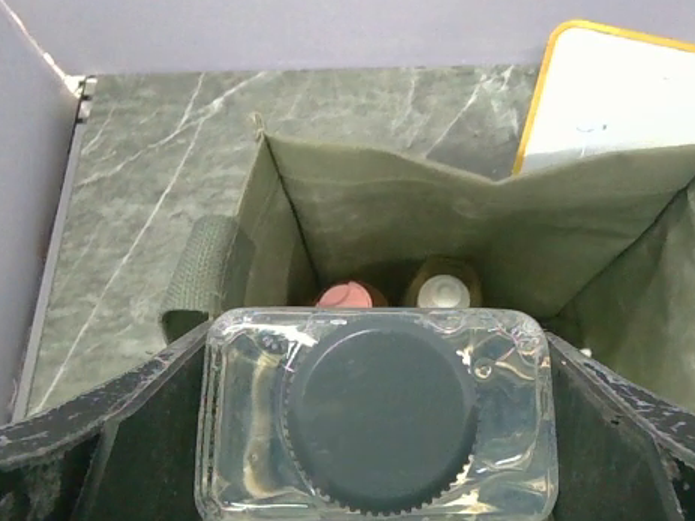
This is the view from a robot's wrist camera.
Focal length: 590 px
**Question:** How far is the surface at (137, 379) from me, looking through this camera?
(1) 50.5 cm
(2) 5.0 cm
(3) 10.8 cm
(4) 23.4 cm
**Answer:** (3)

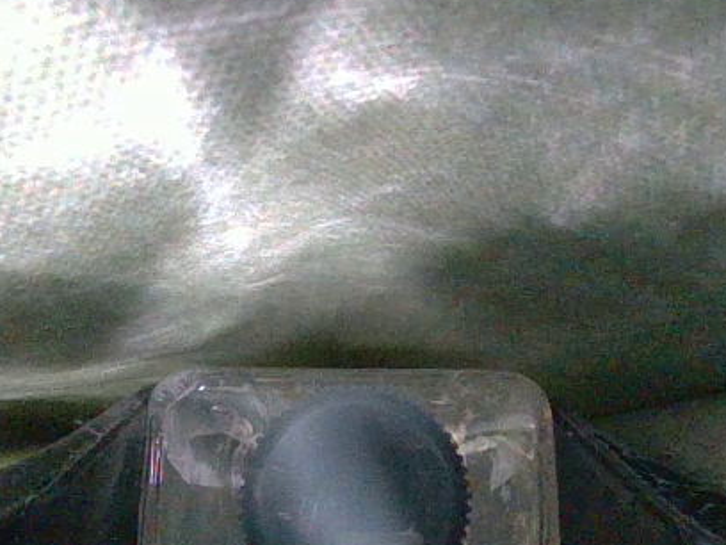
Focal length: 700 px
**Question:** How far is the surface at (372, 275) from me, looking through this camera?
(1) 11.7 cm
(2) 17.1 cm
**Answer:** (1)

